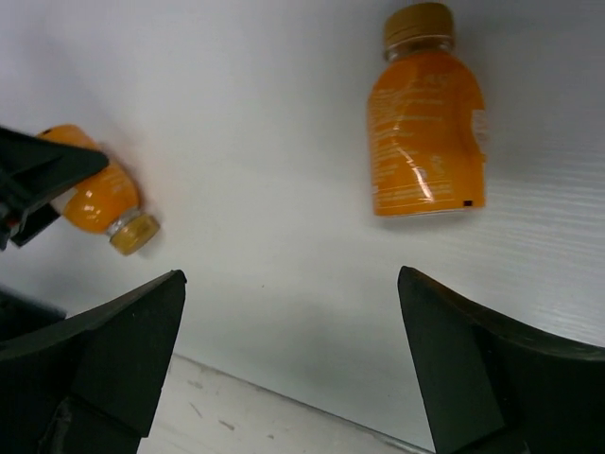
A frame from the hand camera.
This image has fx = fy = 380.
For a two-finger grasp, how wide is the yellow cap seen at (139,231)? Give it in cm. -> About 2.2 cm.
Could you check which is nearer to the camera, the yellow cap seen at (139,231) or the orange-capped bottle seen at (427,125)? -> The orange-capped bottle sits closer.
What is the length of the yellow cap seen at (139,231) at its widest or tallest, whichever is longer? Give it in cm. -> It's 4.0 cm long.
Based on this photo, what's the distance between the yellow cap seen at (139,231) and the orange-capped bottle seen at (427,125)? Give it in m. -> My estimate is 0.250 m.
